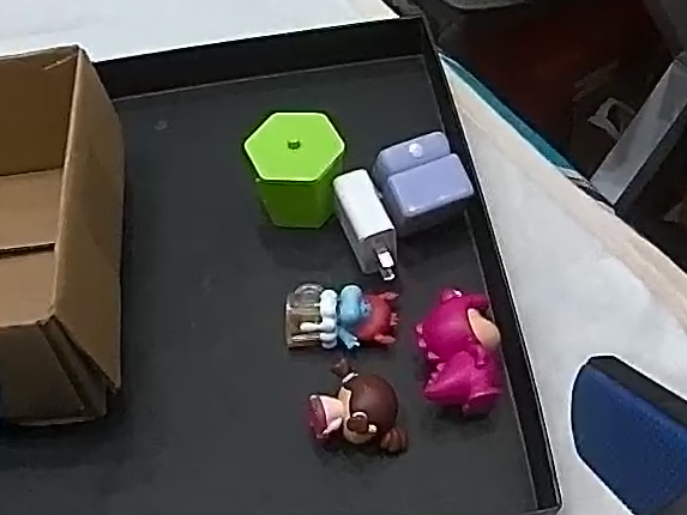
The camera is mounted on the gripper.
Given the green hexagonal container at [294, 152], is the lilac block at [421, 195] left or right of it in the image? Return JSON. -> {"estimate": "right"}
Within the camera frame, is the lilac block at [421, 195] situated up or down from the black tray at [200, 472]? Return JSON. -> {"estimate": "up"}
In comparison with the lilac block at [421, 195], is the black tray at [200, 472] positioned left or right in the photo? Return JSON. -> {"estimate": "left"}
